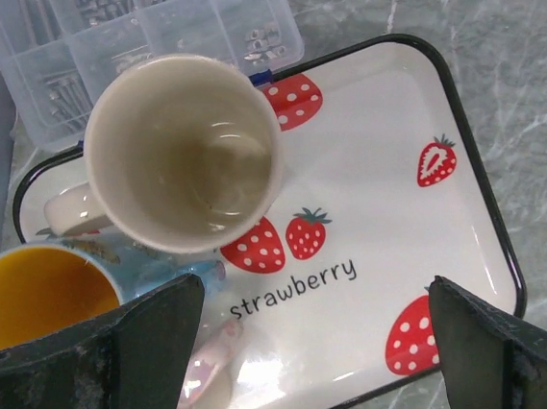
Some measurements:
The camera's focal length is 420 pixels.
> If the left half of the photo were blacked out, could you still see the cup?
no
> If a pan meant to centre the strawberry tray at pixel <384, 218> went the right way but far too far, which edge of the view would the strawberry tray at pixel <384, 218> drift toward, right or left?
left
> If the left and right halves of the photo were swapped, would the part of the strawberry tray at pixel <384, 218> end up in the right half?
no
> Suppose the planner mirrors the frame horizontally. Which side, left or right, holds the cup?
right
